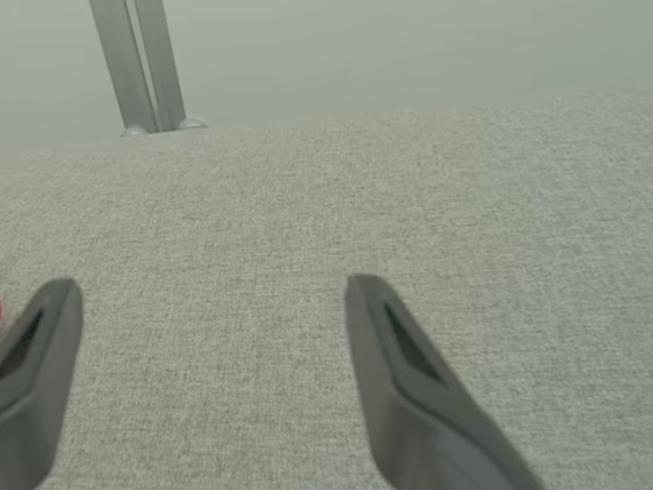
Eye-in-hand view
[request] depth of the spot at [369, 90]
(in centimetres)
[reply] 75
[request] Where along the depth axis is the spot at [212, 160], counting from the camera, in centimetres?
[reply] 38
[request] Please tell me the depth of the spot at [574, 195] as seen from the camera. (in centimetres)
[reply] 32
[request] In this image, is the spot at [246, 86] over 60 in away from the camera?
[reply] No.
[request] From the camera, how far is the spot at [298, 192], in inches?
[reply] 13
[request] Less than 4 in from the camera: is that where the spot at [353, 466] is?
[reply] No.
